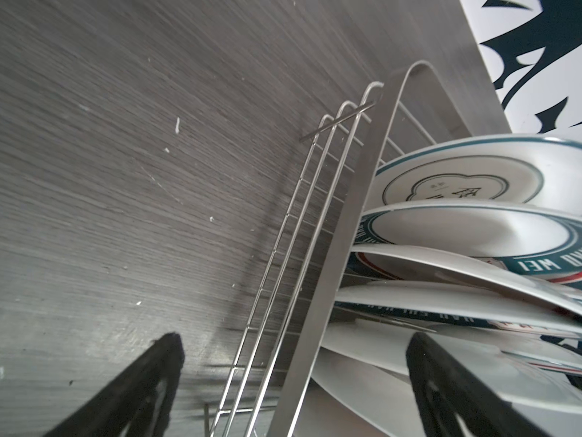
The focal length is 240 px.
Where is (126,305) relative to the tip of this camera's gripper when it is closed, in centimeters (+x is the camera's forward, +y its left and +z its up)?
(7.4, 11.2, -0.8)

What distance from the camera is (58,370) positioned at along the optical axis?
0.155 meters

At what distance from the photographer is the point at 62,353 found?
15.5 centimetres

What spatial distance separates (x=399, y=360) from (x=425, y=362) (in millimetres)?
74

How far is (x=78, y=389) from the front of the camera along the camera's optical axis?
16.2 cm

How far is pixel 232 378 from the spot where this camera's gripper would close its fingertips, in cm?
16.3

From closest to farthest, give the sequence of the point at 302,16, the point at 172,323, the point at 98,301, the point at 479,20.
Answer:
the point at 98,301
the point at 172,323
the point at 302,16
the point at 479,20

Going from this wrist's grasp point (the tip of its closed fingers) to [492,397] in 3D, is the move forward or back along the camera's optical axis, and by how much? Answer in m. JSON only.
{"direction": "back", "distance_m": 0.037}

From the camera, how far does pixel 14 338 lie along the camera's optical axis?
142mm

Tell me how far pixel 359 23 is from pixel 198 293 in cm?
29.1

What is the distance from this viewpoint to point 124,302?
16.9 cm

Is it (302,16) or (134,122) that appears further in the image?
(302,16)

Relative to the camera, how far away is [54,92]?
0.135 m

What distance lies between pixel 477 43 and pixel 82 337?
612mm

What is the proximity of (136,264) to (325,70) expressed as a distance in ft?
0.734

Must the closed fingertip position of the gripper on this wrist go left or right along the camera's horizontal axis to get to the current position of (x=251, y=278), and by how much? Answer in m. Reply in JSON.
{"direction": "left", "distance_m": 0.035}

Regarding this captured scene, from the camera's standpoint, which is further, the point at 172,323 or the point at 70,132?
the point at 172,323

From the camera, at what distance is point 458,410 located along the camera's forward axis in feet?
0.211

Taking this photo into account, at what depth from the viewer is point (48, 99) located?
13.4 centimetres

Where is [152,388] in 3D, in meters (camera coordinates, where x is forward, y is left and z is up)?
(0.080, 0.044, -0.050)

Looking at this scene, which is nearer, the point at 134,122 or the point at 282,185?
the point at 134,122

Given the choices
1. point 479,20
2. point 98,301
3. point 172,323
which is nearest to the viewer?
point 98,301

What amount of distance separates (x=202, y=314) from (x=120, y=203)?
100 millimetres

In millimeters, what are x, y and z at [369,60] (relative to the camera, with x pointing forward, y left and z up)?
(264, -87, 164)

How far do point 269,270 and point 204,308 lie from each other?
6.2 cm

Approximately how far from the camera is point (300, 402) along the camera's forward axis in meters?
0.121

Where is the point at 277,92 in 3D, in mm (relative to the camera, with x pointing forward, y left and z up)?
(207, 11, 102)
